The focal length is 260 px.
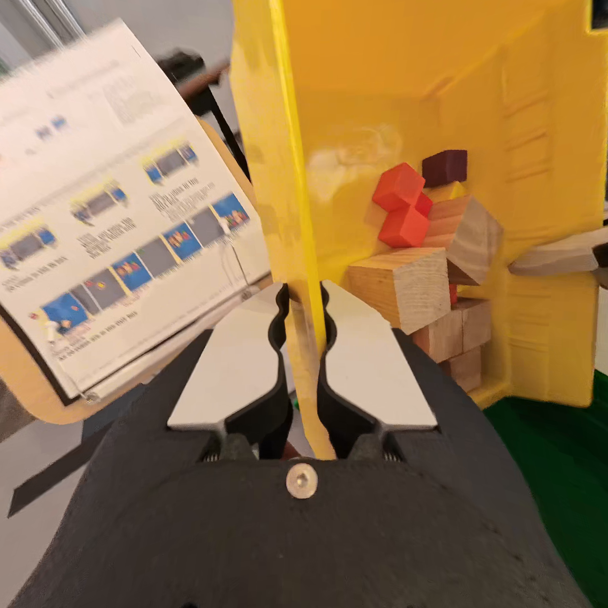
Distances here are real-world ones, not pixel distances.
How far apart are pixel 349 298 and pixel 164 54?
4586 mm

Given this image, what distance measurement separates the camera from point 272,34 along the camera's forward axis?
0.274ft

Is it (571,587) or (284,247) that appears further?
(284,247)

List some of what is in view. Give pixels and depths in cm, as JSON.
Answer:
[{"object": "green box", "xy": [559, 467], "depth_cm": 24.3}, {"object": "wooden stand", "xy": [44, 402], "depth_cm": 27.7}, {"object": "yellow box", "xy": [378, 82], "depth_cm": 18.4}]

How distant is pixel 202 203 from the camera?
0.959 ft

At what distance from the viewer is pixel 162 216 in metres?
0.29

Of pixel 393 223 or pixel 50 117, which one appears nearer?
pixel 393 223

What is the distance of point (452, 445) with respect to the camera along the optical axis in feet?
0.19

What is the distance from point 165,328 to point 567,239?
360 millimetres

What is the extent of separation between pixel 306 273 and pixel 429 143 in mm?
198

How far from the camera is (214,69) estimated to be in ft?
3.84

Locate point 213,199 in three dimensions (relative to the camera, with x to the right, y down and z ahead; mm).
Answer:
(-104, -121, 294)

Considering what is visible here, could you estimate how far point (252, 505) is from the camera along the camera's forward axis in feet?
0.15

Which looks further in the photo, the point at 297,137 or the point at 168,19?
the point at 168,19

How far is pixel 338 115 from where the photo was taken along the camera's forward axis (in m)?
0.18

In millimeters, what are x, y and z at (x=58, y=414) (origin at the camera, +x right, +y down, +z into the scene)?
(-268, 121, 278)

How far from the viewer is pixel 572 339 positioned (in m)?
0.19

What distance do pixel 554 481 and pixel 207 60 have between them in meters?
4.76
